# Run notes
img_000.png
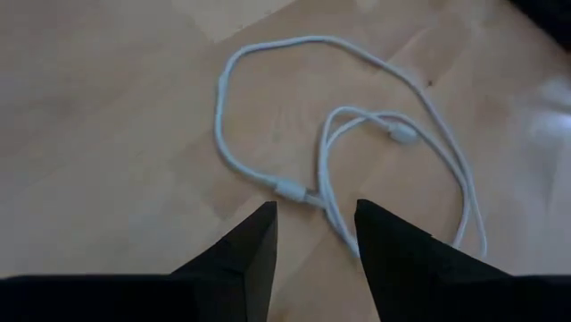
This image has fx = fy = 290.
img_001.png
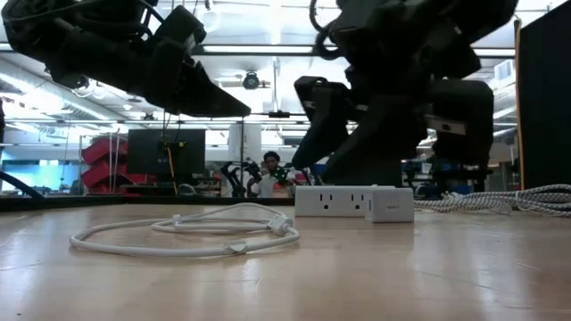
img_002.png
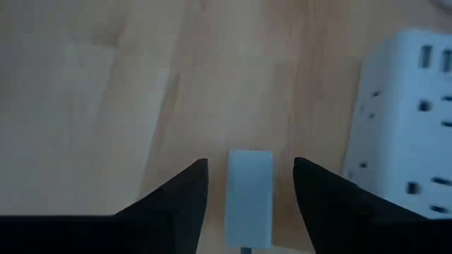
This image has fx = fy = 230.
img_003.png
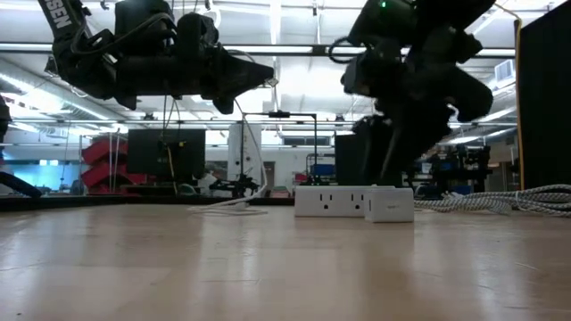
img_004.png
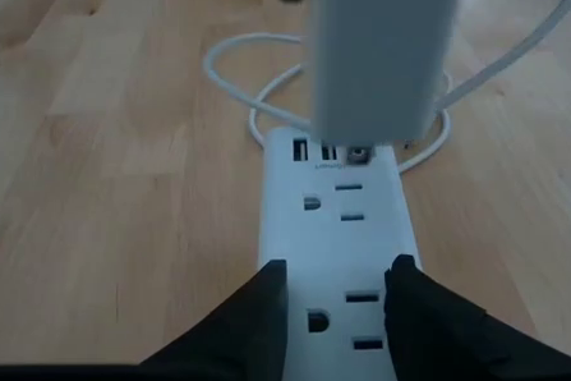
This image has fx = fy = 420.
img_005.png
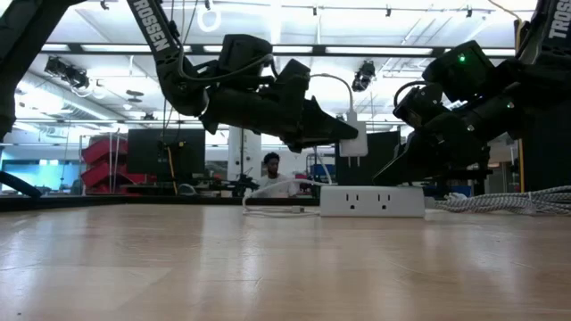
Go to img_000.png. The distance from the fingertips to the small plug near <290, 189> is 4 cm.
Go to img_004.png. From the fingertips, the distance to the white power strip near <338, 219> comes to 2 cm.
